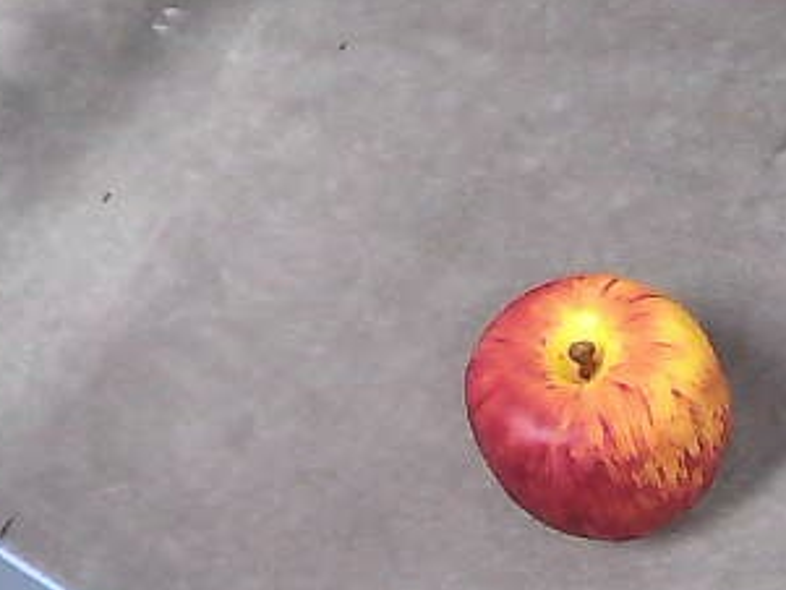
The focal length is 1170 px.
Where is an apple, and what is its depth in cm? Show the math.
Location: (599, 387)
Edge pixels: (540, 287), (660, 526)
Apparent size = √((660 − 540)² + (526 − 287)²) = 267 px
True size ≈ 7.4 cm
Depth = focal length × true size ÷ apparent size = 1170 × 7.4 ÷ 267 = 32.4 cm
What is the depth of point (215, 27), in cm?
54.6
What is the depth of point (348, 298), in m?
0.443
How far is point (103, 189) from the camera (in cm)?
53.0
